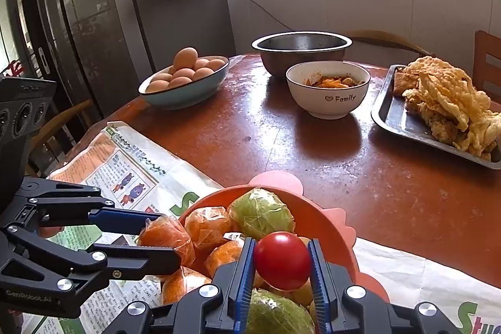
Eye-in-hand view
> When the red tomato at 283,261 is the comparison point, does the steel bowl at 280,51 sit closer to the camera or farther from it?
Farther
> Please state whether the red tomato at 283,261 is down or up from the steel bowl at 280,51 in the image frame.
Down
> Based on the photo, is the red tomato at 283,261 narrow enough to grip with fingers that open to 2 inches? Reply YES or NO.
YES
